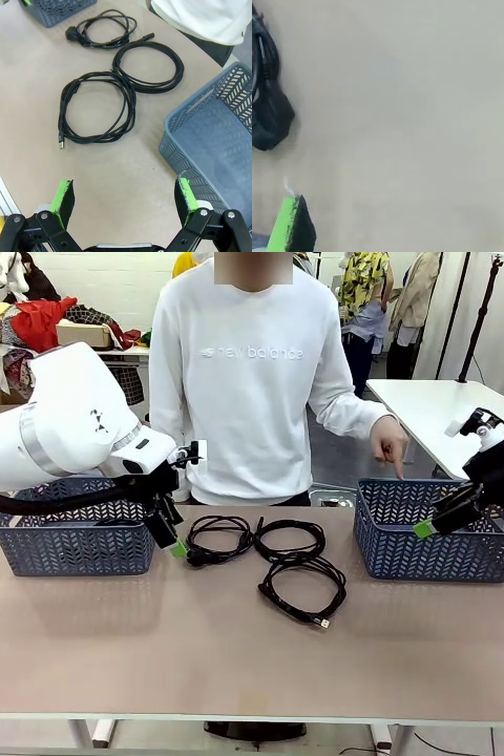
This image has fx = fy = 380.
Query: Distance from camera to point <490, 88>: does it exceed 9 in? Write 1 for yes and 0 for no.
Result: 1
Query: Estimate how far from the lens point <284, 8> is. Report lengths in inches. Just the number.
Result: 12.0
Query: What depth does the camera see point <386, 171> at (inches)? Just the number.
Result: 12.0
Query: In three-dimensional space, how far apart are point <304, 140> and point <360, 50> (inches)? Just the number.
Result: 3.4
